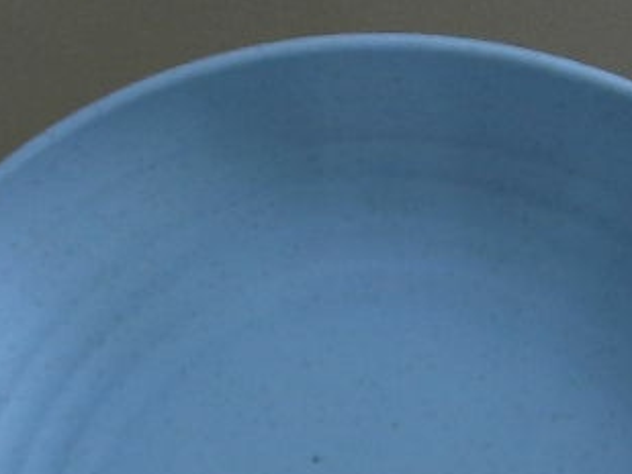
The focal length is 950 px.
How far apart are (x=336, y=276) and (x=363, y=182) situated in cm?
1.9

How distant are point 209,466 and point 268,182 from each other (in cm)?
5.8

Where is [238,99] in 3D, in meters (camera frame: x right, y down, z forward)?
(-0.013, -0.024, 0.167)

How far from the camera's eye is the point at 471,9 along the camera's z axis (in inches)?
7.21

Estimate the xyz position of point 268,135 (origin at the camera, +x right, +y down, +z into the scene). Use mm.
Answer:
(-8, -18, 173)

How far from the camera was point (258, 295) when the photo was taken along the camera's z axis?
0.185m

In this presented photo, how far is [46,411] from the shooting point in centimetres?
18.9

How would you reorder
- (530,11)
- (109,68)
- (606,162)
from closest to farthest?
(606,162) < (530,11) < (109,68)

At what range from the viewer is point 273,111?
0.169 metres

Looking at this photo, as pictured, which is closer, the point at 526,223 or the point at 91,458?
the point at 526,223

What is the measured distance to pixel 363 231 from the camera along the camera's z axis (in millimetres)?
179

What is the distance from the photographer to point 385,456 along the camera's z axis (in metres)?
0.180

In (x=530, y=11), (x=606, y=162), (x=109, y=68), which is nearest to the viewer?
(x=606, y=162)

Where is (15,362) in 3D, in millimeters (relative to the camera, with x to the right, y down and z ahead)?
(-58, 24, 185)

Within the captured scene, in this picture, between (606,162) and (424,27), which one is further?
(424,27)

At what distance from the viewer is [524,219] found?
0.556ft

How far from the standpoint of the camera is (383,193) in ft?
0.576

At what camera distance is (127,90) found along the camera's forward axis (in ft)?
0.548

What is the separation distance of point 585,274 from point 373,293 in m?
0.040

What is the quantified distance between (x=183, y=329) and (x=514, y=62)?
8.3 centimetres

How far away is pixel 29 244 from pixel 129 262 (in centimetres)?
1.8

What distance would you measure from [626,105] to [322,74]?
5.1 cm
